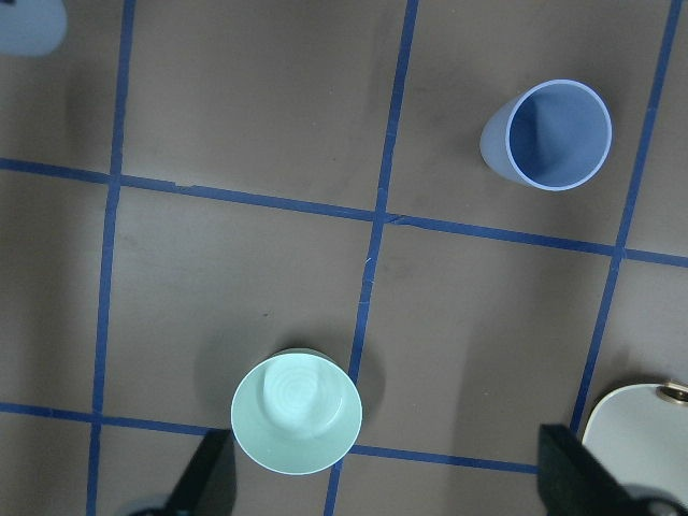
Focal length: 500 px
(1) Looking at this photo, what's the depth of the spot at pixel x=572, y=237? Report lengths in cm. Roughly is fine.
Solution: About 48 centimetres
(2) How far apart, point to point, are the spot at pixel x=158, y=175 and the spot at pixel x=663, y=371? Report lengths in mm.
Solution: About 532 millimetres
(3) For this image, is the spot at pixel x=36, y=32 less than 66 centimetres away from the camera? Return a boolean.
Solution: True
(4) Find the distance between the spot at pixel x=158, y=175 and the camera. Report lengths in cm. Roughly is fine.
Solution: About 45 centimetres
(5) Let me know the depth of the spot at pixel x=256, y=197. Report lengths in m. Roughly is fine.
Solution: About 0.46 metres
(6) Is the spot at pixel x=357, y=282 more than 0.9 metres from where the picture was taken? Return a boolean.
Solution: False
